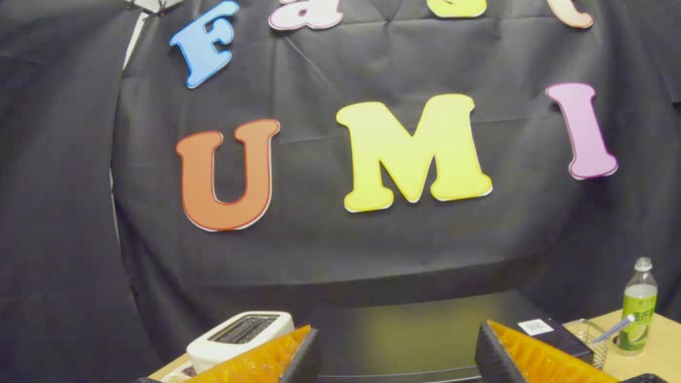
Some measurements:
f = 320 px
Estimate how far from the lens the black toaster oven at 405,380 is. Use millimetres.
About 226 millimetres.
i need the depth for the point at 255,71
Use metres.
Estimated at 0.904 metres.
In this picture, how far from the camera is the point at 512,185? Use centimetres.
69.6 centimetres or so.
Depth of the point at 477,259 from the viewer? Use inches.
It's roughly 26.0 inches from the lens.
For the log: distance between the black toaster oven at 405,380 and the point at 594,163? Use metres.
Straight line: 0.792 metres.
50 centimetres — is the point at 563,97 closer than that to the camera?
No
